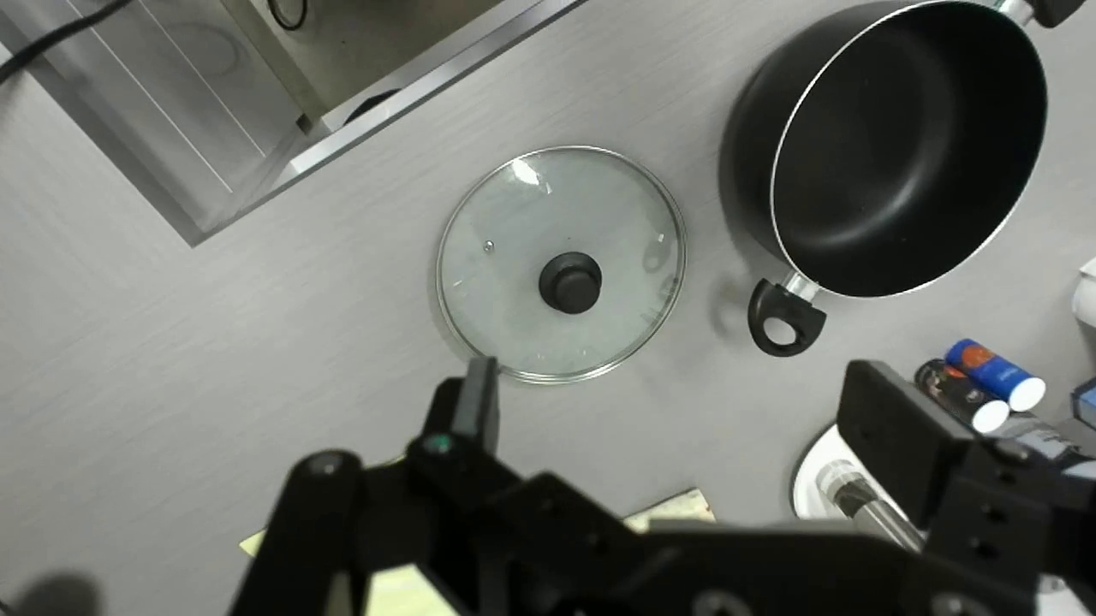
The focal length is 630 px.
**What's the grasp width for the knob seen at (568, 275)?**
approximately 5.9 cm

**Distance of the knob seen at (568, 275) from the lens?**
approximately 59.3 cm

